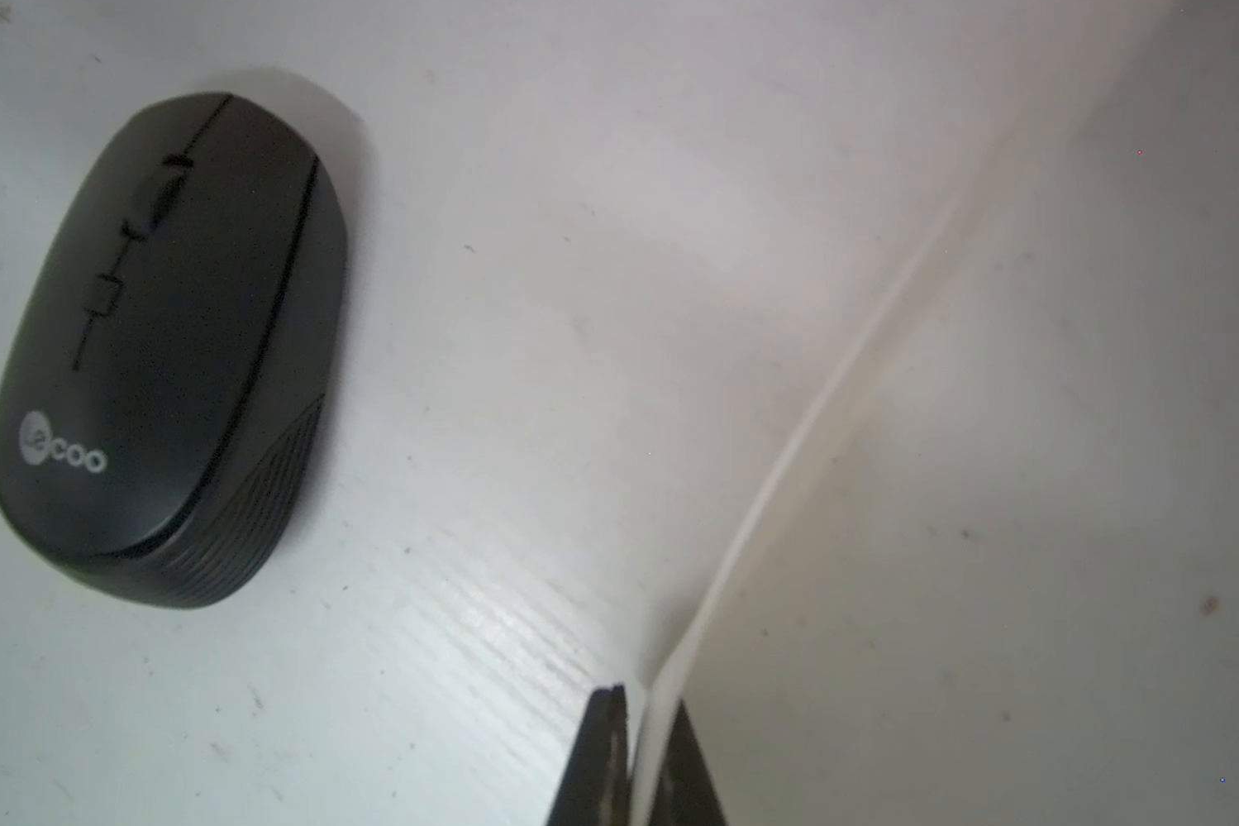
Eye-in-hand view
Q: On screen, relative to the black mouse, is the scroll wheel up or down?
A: up
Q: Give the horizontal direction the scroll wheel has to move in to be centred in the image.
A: right
